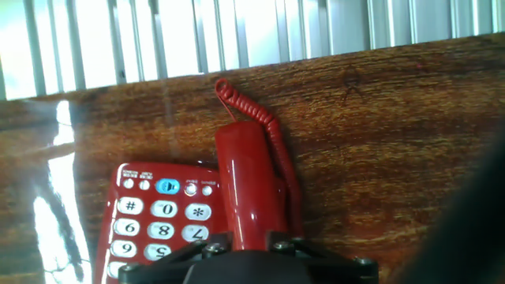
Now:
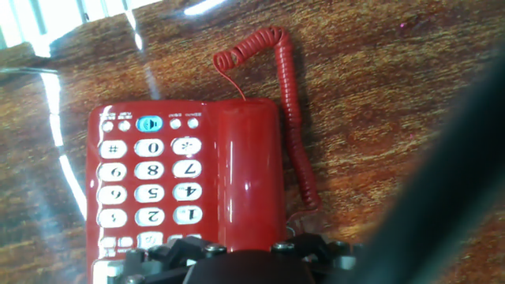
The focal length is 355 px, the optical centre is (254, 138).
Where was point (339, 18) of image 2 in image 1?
[351, 113]
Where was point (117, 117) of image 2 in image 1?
[139, 176]
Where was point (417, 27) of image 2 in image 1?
[420, 131]
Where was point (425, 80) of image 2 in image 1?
[420, 179]
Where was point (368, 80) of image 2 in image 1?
[369, 171]
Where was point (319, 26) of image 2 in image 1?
[332, 117]
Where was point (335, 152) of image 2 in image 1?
[331, 231]
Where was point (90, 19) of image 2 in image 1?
[125, 79]
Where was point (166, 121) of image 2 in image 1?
[183, 185]
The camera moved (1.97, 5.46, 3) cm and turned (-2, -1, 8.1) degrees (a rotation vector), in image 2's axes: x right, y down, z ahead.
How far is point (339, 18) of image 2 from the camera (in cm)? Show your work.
In image 1: (351, 113)
Lens distortion: small
With the camera's turn undone = (351, 113) rotated by (2, 1, -8.1) degrees = (353, 86)
Disparity in y = 86 - 18 = 68 px
Pixels from centre = 86 - 138 = -52 px
Depth = (focal length * move down - pixels from centre * move ahead) / disparity = (355 * 5.46 - (-52) * 3) / 68 = (1938.3 - (-156)) / 68 = 2094.3 / 68 = 30.8 cm
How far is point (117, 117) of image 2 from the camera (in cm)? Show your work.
In image 1: (139, 176)
Lens distortion: small
With the camera's turn undone = (139, 176) rotated by (2, 1, -8.1) degrees = (152, 179)
Disparity in y = 179 - 117 = 62 px
Pixels from centre = 179 - 138 = 41 px
Depth = (focal length * move down - pixels from centre * move ahead) / disparity = (355 * 5.46 - 41 * 3) / 62 = (1938.3 - 123) / 62 = 1815.3 / 62 = 29.3 cm
